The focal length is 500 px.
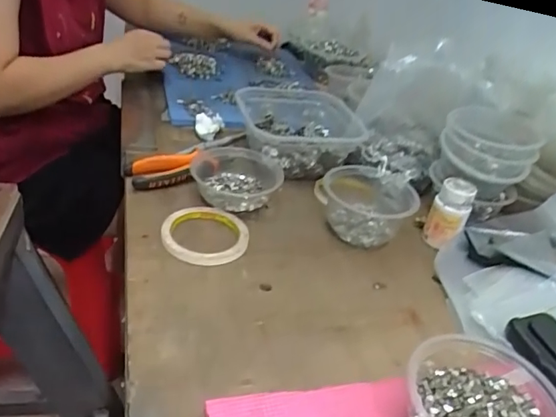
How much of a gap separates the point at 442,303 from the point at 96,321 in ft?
3.48

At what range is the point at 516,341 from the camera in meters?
0.48

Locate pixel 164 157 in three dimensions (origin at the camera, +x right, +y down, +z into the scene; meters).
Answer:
(-0.153, -0.068, 0.670)

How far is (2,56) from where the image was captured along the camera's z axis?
735 mm

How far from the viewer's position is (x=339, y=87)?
3.207ft

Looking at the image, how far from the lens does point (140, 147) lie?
2.308 feet

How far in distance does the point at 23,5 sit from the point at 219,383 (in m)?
0.61

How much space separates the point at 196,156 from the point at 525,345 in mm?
442

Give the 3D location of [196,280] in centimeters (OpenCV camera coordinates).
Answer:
(-8.4, 7.3, 51.1)

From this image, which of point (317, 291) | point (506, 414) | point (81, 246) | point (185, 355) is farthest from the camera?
point (81, 246)

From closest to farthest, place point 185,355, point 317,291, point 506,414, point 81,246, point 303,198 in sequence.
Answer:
point 506,414 → point 185,355 → point 317,291 → point 303,198 → point 81,246

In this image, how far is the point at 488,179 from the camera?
2.010 ft

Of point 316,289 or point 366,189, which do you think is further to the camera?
point 366,189

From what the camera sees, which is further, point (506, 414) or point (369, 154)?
point (369, 154)

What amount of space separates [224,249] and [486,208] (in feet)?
1.13

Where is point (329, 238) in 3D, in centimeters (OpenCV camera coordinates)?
(6.4, 3.7, 61.7)

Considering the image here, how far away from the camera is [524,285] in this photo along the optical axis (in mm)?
571

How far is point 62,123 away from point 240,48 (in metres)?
0.41

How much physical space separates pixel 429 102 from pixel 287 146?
0.24 metres

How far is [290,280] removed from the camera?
1.766 feet

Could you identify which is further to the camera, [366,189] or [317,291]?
[366,189]

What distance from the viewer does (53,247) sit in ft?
3.21

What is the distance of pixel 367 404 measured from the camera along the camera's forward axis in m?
0.41
